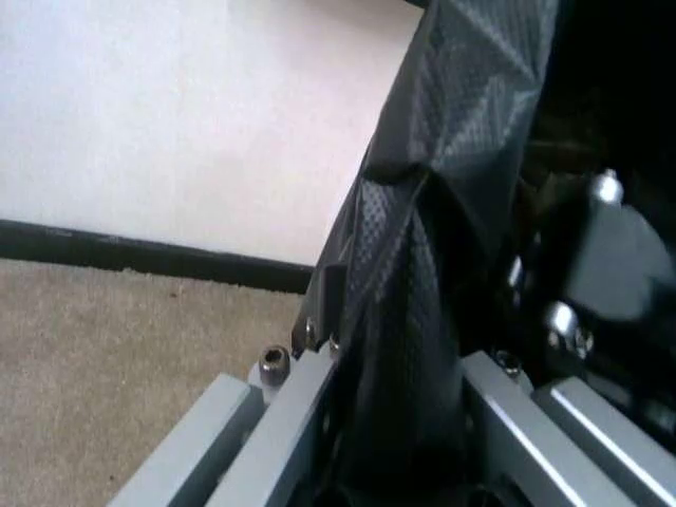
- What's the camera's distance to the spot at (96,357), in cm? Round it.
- approximately 46 centimeters
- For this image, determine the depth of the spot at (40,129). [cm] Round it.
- approximately 41 centimeters
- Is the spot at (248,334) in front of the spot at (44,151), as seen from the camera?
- nope
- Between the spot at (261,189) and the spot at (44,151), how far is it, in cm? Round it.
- approximately 27 centimeters
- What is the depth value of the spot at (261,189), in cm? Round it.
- approximately 51 centimeters
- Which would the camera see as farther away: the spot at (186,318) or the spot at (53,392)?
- the spot at (186,318)
